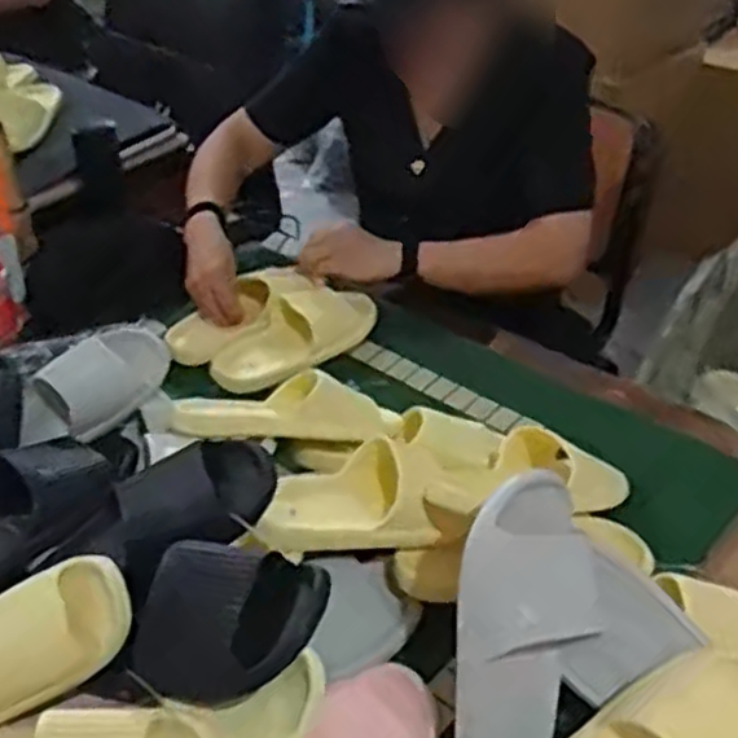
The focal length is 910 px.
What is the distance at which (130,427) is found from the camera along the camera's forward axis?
3.217ft

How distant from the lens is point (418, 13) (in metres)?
1.213

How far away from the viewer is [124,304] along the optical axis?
1363mm

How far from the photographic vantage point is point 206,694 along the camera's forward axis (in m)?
0.634

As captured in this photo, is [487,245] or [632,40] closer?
[487,245]

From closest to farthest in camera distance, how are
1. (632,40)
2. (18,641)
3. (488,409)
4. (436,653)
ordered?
(18,641)
(436,653)
(488,409)
(632,40)

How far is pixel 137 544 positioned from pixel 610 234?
106.5 cm

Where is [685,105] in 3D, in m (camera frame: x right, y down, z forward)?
(0.648, -0.538, 1.921)

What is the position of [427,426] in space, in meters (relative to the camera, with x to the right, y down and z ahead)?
(0.060, 0.060, 0.940)

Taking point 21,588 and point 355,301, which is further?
point 355,301

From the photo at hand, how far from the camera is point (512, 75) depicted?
1243 millimetres

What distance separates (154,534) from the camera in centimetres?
73.7

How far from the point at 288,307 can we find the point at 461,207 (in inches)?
12.17

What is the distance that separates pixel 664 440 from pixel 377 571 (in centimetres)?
40.3

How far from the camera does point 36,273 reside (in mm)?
1310

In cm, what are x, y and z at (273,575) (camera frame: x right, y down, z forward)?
(-7.0, 15.2, 66.2)

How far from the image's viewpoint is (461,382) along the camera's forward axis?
1111mm

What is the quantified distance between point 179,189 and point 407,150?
0.347 meters

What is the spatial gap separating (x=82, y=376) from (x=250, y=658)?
0.455 meters

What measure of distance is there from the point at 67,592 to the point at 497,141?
846mm

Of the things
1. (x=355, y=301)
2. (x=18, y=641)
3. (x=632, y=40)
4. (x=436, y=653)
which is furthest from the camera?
(x=632, y=40)

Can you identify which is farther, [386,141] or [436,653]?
[386,141]

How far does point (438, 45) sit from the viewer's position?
123.6 centimetres
